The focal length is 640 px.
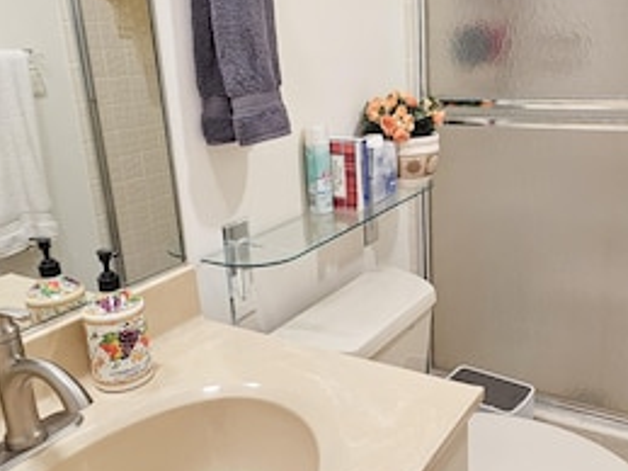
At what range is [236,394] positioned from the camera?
952mm

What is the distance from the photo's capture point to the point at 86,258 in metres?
1.10

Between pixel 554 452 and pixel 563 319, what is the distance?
553 millimetres

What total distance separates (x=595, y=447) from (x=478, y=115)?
3.05ft

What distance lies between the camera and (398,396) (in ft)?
2.91

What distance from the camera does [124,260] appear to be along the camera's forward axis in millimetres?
1148

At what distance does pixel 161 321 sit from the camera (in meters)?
1.16

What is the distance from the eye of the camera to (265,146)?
138 centimetres

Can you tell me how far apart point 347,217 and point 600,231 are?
0.73 m

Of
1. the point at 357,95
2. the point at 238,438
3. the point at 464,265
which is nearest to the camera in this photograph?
the point at 238,438

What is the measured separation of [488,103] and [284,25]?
0.67 meters

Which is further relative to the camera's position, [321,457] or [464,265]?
[464,265]

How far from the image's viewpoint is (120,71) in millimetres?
1109

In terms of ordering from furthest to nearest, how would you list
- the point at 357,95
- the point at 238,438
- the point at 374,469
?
the point at 357,95
the point at 238,438
the point at 374,469

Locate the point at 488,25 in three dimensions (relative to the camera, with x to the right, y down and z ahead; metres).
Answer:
(0.49, -0.57, 1.70)

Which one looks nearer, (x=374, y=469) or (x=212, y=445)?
(x=374, y=469)

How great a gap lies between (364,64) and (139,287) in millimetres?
869

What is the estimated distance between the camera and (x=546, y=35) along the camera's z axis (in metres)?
1.61

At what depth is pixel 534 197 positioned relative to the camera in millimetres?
1749

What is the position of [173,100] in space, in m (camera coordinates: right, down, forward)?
(-0.24, -0.24, 1.17)

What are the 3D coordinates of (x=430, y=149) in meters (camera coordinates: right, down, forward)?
(0.30, -0.22, 1.60)

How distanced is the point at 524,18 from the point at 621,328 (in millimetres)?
894
